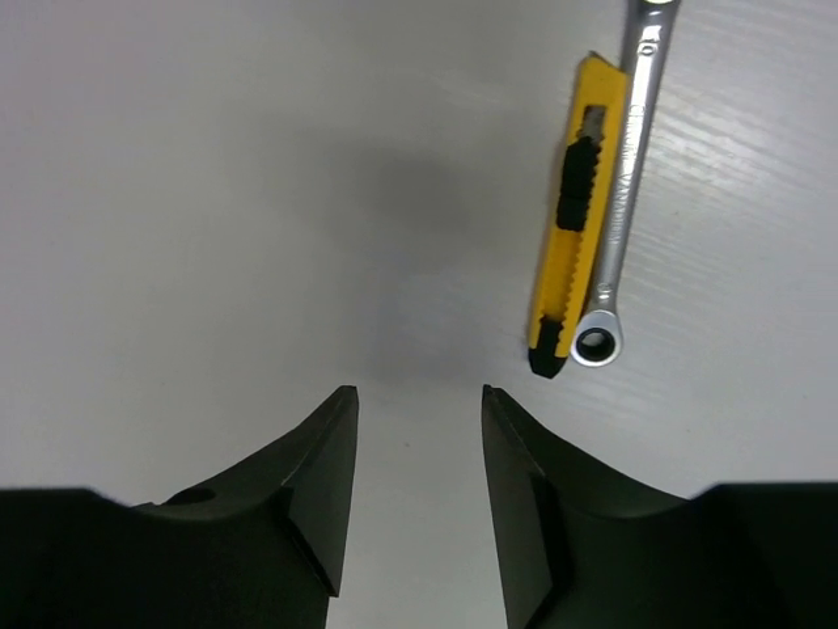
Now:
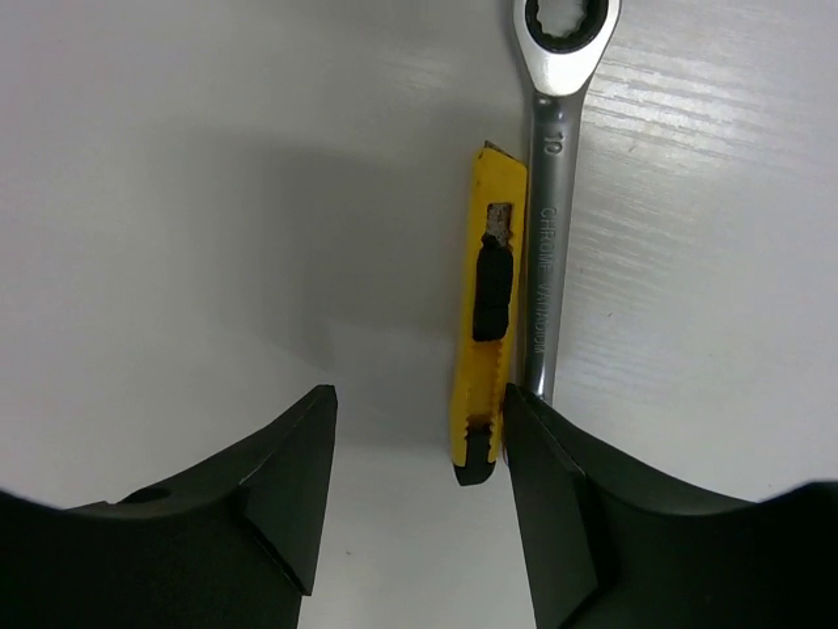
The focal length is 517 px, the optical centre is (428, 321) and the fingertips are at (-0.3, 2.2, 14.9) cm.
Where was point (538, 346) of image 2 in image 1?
[613, 237]
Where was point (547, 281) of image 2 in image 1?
[626, 174]
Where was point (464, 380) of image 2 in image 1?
[548, 265]
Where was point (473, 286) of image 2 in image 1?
[560, 177]
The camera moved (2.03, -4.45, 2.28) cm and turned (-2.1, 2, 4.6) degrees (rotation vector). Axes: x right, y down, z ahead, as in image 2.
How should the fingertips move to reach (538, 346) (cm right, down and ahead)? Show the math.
Same point in image 1: (613, 237)
Lens distortion: small
Without the rotation = (613, 237) rotated by (2.1, -2, -4.6) degrees = (586, 205)
Disparity in y = 205 - 346 = -141 px
Pixels from centre = 205 - 321 = -116 px
Depth = (focal length × move down - pixels from centre × move ahead) / disparity = (517 × (-4.45) - (-116) × 2.28) / (-141) = (-2300.65 - (-264.48)) / (-141) = -2036.17 / (-141) = 14.4 cm
Right of the camera = (x - centre x) × depth / focal length = (538 - 428) × 14.4 / 517 = 3.1 cm
Down from the camera = (y - centre y) × depth / focal length = (346 - 321) × 14.4 / 517 = 0.7 cm
Offset = (right, down, depth) - fingertips = (3.1, 0.7, 14.4) - (-0.3, 2.2, 14.9) = (3.4, -1.5, -0.5) cm
Between the fingers? maybe
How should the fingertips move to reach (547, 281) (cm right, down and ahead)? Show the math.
Same point in image 1: (626, 174)
Lens distortion: small
Without the rotation = (626, 174) rotated by (2.1, -2, -4.6) degrees = (595, 141)
Disparity in y = 141 - 281 = -140 px
Pixels from centre = 141 - 321 = -180 px
Depth = (focal length × move down - pixels from centre × move ahead) / disparity = (517 × (-4.45) - (-180) × 2.28) / (-140) = (-2300.65 - (-410.4)) / (-140) = -1890.25 / (-140) = 13.5 cm
Right of the camera = (x - centre x) × depth / focal length = (547 - 428) × 13.5 / 517 = 3.1 cm
Down from the camera = (y - centre y) × depth / focal length = (281 - 321) × 13.5 / 517 = -1.0 cm
Offset = (right, down, depth) - fingertips = (3.1, -1.0, 13.5) - (-0.3, 2.2, 14.9) = (3.4, -3.2, -1.4) cm
Between the fingers? no
